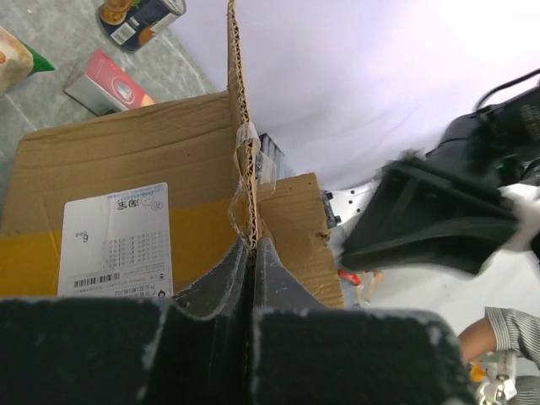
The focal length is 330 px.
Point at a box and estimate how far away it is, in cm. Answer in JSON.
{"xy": [98, 83], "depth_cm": 38.2}
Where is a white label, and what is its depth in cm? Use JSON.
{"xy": [115, 255], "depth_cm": 21.2}
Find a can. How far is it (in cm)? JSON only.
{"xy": [130, 21], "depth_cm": 46.0}
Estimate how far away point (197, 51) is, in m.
0.694
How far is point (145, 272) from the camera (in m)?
0.205
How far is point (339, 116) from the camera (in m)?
0.823
